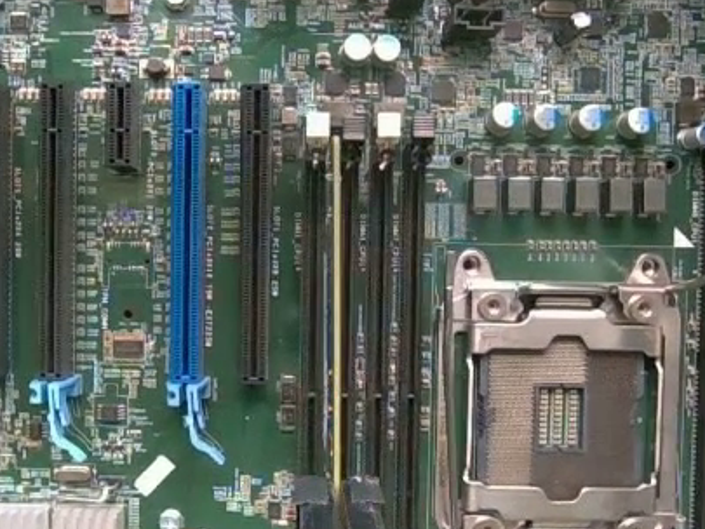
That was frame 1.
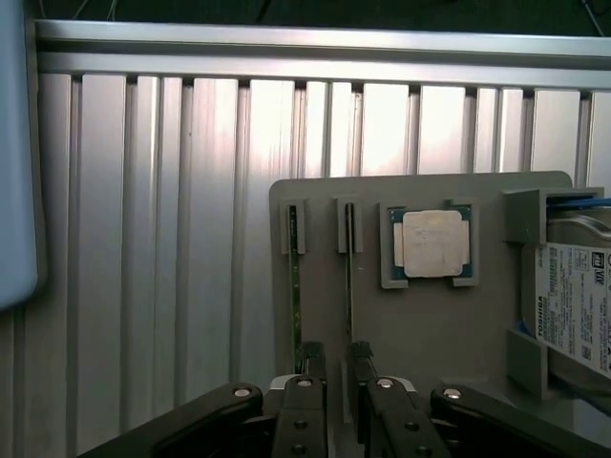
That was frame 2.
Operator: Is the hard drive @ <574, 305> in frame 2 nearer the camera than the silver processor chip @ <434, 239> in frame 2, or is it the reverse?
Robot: hard drive
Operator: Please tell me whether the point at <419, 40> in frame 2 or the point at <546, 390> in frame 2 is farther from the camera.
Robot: point at <419, 40> in frame 2
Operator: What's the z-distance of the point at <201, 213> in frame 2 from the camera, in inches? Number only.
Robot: 10.5
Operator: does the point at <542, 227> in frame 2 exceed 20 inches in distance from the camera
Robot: no
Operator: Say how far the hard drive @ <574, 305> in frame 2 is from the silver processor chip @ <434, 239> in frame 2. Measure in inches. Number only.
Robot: 3.2
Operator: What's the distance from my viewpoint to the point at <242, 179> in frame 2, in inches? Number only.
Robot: 10.5
